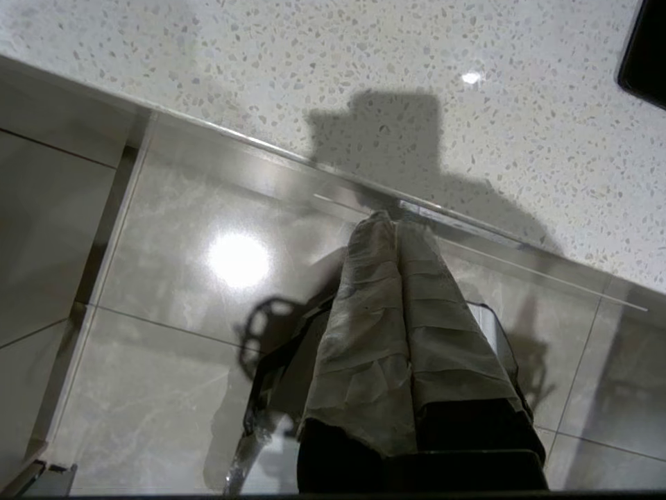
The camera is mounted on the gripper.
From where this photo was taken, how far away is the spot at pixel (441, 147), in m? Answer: 0.234 m
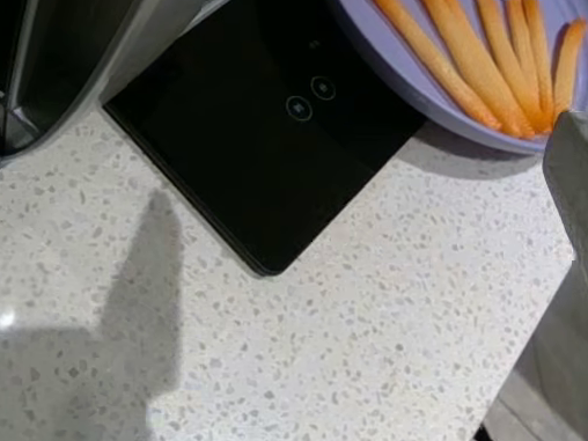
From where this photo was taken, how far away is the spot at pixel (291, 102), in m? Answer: 0.316 m
